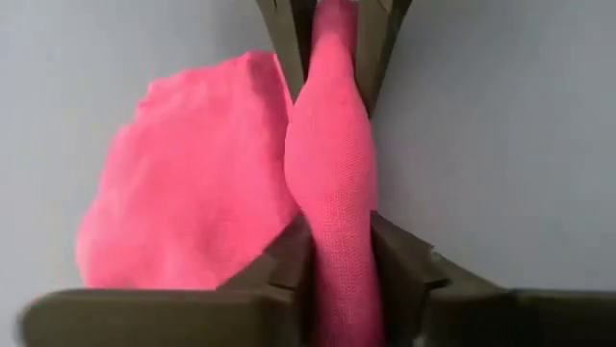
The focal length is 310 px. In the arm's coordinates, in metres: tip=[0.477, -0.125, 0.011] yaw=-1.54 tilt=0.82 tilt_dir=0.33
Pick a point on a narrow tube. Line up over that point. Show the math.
Narrow tube: pixel (332, 164)
Spot straight below the gripper: (339, 232)
Error right in the image ≈ 0.005 m (as if seen from straight overhead; perspective puts the point's pixel left of the landing spot)
Error up in the image ≈ 0.014 m
Image right, in the arm's axes = (cos(yaw), sin(yaw)) = (cos(-1.54), sin(-1.54)) = (0.031, -1.000)
Image up, in the arm's axes = (-sin(yaw), cos(yaw)) = (1.000, 0.031)
Move = error right · image right + error up · image up = 0.005 · (0.031, -1.000) + 0.014 · (1.000, 0.031) = (0.014, -0.005) m
Target = tip + move = (0.477, -0.125) + (0.014, -0.005) = (0.491, -0.130) m
Distance to move = √(0.014² + (-0.005)²) = 0.015 m
Lined up before the move (within 0.02 m)? 0.015 < 0.02, so yes
